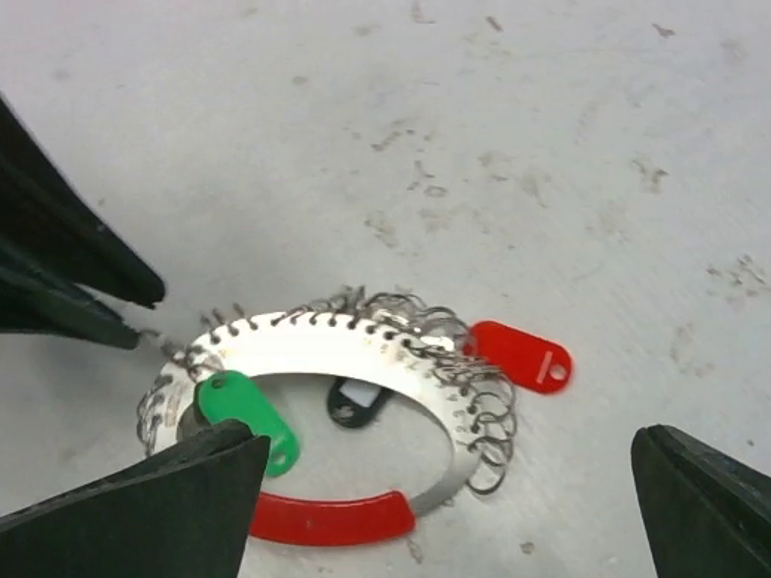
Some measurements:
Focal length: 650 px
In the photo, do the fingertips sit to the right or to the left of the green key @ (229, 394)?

Right

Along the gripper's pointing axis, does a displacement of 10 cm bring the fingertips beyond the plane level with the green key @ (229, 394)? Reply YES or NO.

YES

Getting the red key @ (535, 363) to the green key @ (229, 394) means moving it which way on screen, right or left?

Left

